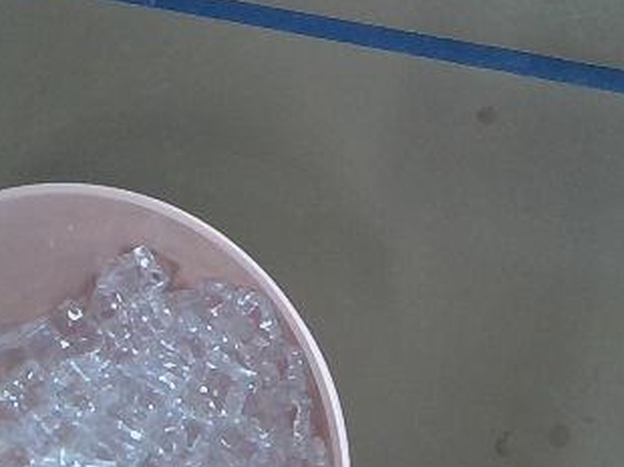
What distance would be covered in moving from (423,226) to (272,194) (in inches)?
2.67

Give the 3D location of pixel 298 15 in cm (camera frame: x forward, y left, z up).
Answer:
(41.6, 0.6, 9.8)

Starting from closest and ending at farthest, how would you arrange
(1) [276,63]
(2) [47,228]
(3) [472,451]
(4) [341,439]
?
(4) [341,439], (2) [47,228], (3) [472,451], (1) [276,63]

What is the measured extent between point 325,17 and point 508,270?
13.9 cm

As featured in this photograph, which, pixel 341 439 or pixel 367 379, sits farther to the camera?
pixel 367 379

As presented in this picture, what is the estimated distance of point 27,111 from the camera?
1.455 feet

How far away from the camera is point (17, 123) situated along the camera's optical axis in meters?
0.444

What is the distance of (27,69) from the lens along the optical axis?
0.445m

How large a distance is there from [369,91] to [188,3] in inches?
3.74

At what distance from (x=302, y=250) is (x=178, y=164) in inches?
2.73

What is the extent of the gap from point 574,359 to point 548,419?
0.087ft

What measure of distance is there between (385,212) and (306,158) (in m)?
0.043

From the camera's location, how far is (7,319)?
0.395m

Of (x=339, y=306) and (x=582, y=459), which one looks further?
(x=339, y=306)

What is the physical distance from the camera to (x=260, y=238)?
41.0cm

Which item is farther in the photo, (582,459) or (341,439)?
(582,459)

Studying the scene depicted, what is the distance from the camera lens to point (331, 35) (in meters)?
0.411

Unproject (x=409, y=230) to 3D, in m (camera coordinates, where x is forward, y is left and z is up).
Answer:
(0.394, -0.041, 0.001)

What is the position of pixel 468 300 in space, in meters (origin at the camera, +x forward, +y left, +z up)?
(0.386, -0.065, -0.028)

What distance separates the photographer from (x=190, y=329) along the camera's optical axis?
14.60 inches

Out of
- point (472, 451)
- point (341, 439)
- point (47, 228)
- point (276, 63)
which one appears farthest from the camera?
point (276, 63)

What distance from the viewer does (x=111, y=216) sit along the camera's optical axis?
1.124ft

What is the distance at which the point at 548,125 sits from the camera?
38.4 cm
